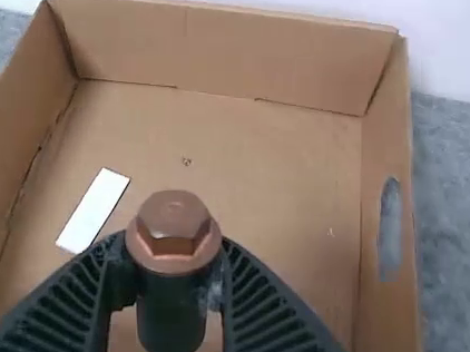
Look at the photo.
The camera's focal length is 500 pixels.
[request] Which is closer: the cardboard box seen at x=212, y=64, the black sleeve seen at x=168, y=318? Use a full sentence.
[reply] Between the cardboard box seen at x=212, y=64 and the black sleeve seen at x=168, y=318, the lens is nearest to the black sleeve.
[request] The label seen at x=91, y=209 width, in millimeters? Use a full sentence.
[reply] Side to side, the width of the label seen at x=91, y=209 is about 18 mm.
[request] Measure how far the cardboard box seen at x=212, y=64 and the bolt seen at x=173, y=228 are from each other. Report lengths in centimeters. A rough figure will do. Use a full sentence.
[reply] A string stretched from the cardboard box seen at x=212, y=64 to the bolt seen at x=173, y=228 would measure 20 cm.
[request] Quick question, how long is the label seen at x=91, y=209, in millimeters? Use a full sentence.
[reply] End to end, the label seen at x=91, y=209 spans about 53 mm.
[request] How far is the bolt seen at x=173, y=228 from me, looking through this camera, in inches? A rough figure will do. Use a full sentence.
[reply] The bolt seen at x=173, y=228 sits 4 in from the camera.
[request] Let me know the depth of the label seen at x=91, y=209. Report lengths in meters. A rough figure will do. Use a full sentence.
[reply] The distance between the lens and the label seen at x=91, y=209 is 0.28 m.
